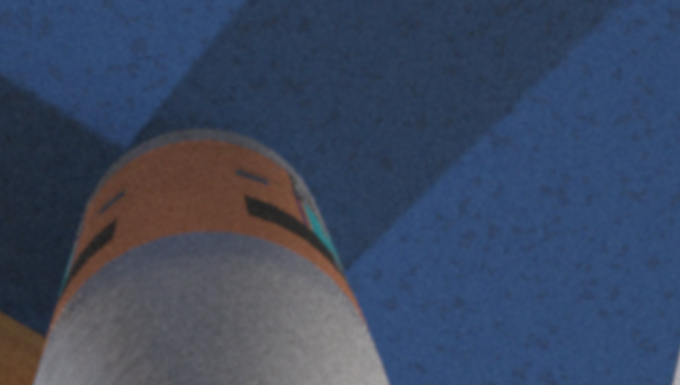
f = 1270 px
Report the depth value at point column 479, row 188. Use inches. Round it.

13

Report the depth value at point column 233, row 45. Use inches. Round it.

12

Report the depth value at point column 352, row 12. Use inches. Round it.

12

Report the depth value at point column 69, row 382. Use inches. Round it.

8

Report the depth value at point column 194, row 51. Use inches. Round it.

12

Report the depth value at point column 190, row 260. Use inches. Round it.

8

